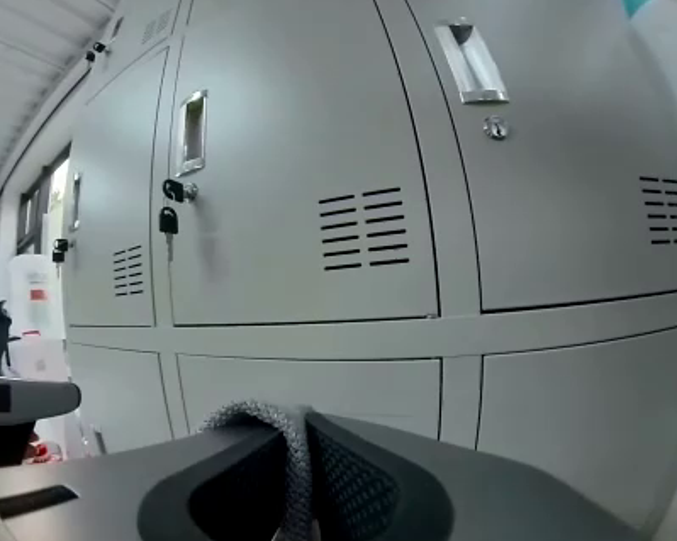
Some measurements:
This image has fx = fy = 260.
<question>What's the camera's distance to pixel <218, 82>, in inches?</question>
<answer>Approx. 10 in</answer>
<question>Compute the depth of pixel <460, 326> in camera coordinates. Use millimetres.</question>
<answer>Approx. 181 mm</answer>
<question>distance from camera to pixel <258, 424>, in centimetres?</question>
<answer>Approx. 9 cm</answer>
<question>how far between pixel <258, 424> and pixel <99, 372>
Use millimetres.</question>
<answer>Approx. 385 mm</answer>
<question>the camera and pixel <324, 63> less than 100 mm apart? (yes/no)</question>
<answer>No</answer>
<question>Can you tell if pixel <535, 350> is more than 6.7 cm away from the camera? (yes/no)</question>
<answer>Yes</answer>
